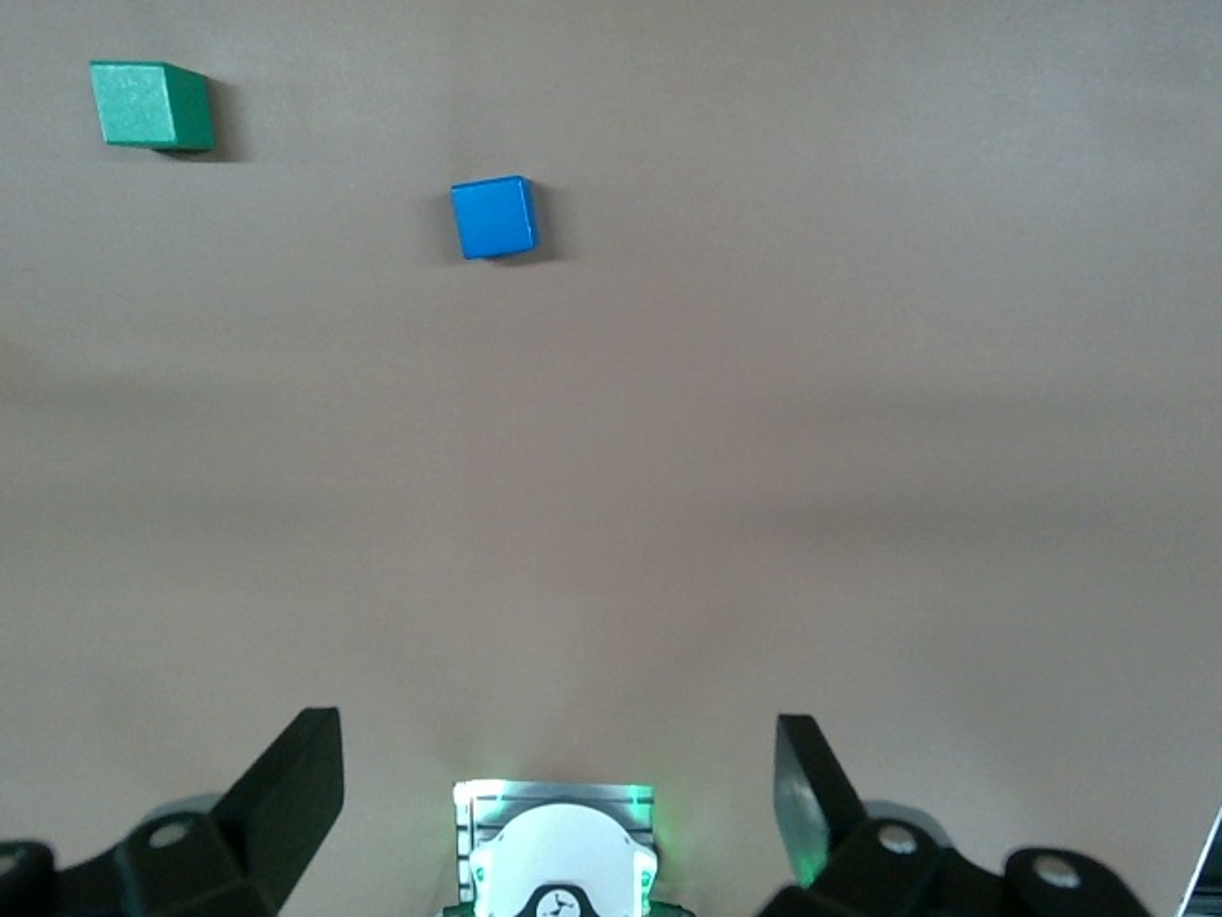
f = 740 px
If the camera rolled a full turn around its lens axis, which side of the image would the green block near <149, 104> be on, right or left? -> left
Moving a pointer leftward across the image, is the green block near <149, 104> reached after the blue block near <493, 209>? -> yes
